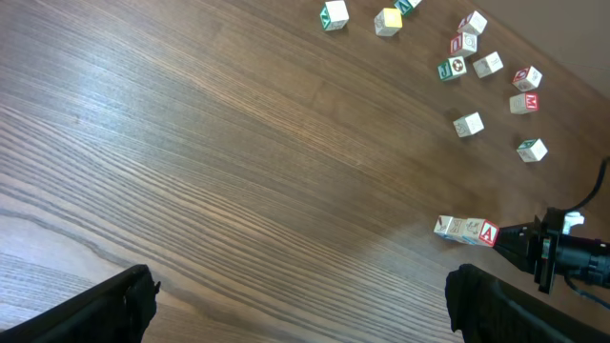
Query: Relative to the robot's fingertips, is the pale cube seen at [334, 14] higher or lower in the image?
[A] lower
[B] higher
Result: B
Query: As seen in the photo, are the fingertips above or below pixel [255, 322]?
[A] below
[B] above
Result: B
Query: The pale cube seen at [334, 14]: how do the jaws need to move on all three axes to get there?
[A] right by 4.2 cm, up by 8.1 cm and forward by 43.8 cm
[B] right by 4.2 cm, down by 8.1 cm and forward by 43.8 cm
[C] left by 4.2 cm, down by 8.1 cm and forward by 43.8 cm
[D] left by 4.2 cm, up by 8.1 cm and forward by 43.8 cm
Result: A
